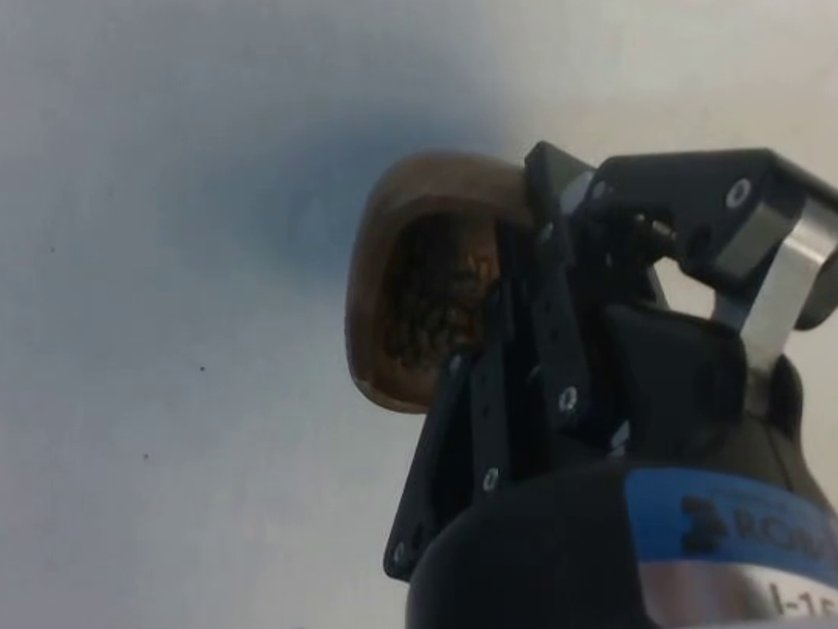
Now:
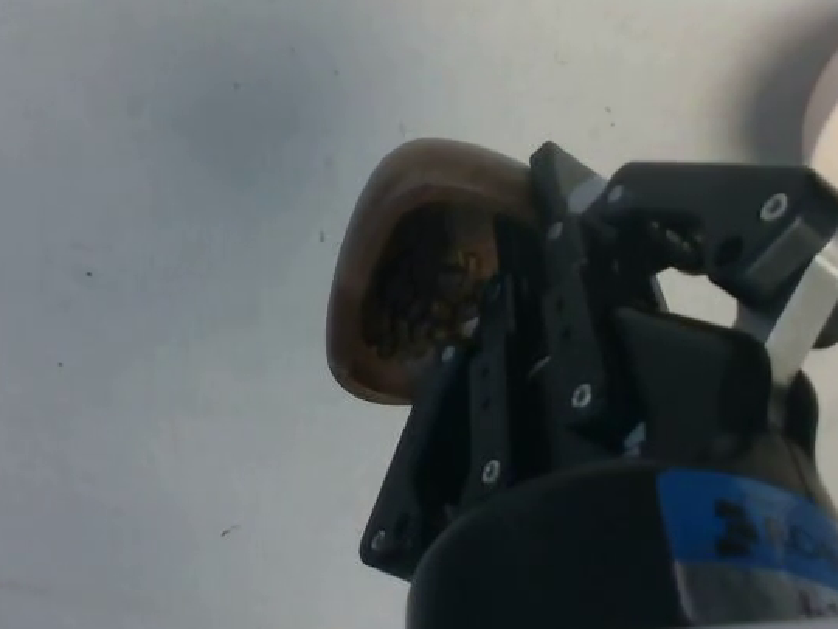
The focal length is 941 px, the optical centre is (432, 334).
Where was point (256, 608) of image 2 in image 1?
out of view
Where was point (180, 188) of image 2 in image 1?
[330, 290]
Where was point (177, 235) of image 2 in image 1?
[313, 337]
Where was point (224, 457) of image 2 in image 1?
[306, 560]
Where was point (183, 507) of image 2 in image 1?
[248, 603]
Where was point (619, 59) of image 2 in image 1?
out of view
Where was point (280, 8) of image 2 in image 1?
[504, 110]
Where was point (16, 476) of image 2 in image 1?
[67, 559]
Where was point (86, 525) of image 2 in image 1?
[134, 612]
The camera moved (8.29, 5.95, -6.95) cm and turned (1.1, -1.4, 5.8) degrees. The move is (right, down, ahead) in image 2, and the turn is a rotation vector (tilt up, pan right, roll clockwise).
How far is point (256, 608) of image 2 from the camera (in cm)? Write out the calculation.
In image 1: out of view, so can't triangulate
Depth ≈ 68.1 cm
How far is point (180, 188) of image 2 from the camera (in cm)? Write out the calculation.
In image 1: (330, 290)
Lens distortion: small
Without the rotation = (330, 290) rotated by (-1.1, 1.4, -5.8) degrees = (350, 317)
Parallax in x = 350 − 180 = 170 px
Pixels from centre = 350 − 432 = -82 px
Depth = (focal length × move right − pixels from centre × move ahead) / parallax = (941 × 8.29 − (-82) × (-6.95)) / 170 = (7800.89 − 569.9) / 170 = 7230.99 / 170 = 42.5 cm
